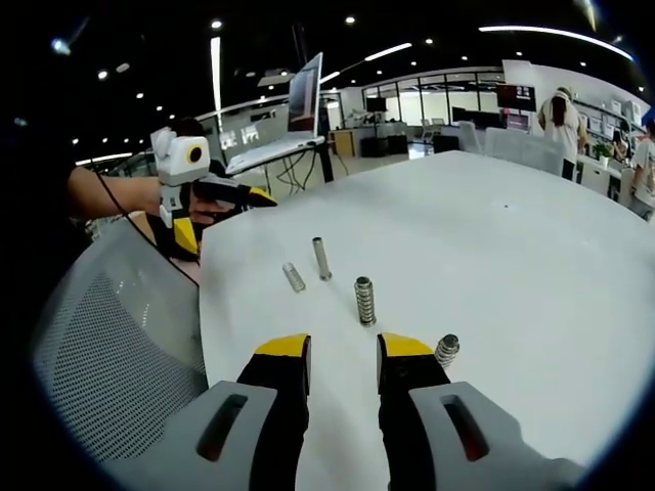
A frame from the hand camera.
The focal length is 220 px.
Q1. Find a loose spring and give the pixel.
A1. x=293, y=276

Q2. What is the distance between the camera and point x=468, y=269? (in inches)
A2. 9.8 inches

